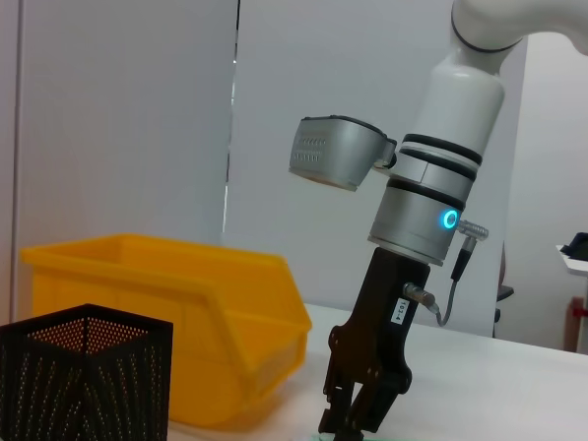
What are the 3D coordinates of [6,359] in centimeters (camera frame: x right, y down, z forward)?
(-15.5, 7.5, 32.4)

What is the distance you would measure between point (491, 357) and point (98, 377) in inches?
20.73

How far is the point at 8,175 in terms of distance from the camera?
0.531 meters

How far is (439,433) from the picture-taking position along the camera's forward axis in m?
0.507

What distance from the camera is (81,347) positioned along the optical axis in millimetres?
392

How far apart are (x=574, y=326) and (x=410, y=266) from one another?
2388mm

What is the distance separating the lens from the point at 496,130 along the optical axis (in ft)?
2.607

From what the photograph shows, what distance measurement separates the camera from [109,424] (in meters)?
0.320

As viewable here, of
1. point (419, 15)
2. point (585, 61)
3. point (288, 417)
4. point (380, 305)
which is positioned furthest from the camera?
point (585, 61)

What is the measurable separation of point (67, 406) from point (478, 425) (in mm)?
362

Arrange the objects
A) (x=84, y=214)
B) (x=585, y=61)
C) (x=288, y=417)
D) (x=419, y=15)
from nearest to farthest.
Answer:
(x=288, y=417), (x=84, y=214), (x=419, y=15), (x=585, y=61)

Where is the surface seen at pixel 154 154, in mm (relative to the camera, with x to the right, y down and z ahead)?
(-172, -82, 734)

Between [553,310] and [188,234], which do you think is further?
[553,310]

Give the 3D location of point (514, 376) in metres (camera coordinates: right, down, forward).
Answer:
(0.237, 0.168, 0.657)

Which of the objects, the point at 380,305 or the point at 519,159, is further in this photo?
the point at 519,159

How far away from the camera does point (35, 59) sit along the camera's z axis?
54.9cm

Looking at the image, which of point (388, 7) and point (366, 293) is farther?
point (388, 7)

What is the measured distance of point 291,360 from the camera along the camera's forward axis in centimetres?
52.3

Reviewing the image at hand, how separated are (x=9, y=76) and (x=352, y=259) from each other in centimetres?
51.7

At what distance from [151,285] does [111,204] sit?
23.6 cm

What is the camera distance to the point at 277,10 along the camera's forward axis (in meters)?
0.879

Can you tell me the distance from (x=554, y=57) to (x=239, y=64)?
200.6cm

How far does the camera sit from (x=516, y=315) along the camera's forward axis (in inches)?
103.92
